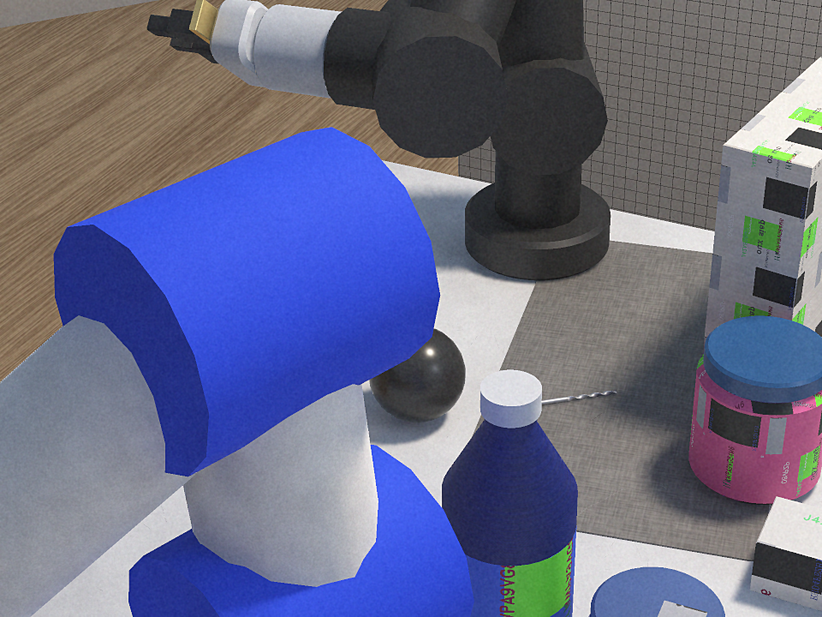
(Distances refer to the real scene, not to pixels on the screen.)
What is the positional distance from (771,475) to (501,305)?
0.295 metres

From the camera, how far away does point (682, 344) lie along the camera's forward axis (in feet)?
3.725

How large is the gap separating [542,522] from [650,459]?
11.31 inches

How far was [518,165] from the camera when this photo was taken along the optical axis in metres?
1.166

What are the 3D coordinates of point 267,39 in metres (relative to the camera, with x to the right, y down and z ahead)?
(-0.101, -0.188, 1.078)

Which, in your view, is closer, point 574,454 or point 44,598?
point 44,598

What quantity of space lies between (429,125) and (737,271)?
22.5 cm

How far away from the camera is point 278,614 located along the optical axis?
58.4 cm

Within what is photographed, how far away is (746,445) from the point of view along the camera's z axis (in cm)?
95.3

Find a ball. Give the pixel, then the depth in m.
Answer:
(423, 381), 1.024 m

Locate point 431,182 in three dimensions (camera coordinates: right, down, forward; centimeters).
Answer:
(1.8, -11.1, 135.8)

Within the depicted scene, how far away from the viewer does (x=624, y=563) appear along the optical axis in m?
0.942

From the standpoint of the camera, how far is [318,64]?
3.492 ft

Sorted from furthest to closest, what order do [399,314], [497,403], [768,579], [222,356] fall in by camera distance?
1. [768,579]
2. [497,403]
3. [399,314]
4. [222,356]

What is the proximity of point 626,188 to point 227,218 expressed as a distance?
1167mm

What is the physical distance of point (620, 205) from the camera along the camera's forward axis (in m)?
1.672

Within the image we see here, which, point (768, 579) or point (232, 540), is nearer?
point (232, 540)

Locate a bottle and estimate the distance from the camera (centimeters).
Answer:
(514, 506), 74.9 centimeters

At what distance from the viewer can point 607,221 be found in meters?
1.227
